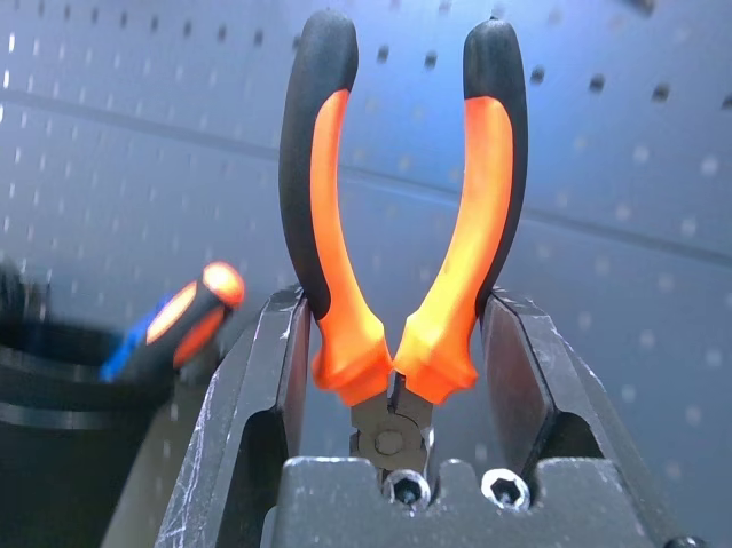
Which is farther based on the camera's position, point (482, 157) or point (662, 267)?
point (662, 267)

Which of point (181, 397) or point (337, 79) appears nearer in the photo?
point (337, 79)

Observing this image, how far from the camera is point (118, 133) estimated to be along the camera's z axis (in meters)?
0.294

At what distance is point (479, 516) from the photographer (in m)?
0.062

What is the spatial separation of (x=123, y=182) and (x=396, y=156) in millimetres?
184

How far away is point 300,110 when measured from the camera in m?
0.103

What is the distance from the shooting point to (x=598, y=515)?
0.213 feet

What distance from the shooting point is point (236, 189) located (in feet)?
0.861

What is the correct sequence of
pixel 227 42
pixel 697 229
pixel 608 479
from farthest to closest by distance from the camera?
pixel 227 42, pixel 697 229, pixel 608 479

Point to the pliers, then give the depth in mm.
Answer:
(486, 183), 113 mm

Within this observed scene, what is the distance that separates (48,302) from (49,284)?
13mm

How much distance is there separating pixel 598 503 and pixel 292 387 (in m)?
0.061

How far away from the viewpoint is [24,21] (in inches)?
12.87

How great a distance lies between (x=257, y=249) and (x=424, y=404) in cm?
15.6

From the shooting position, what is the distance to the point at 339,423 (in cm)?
23.8

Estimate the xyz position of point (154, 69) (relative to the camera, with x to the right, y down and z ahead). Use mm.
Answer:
(-136, -131, 286)

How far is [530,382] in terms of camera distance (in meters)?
0.098

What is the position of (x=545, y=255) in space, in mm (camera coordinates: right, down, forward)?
(82, -8, 207)
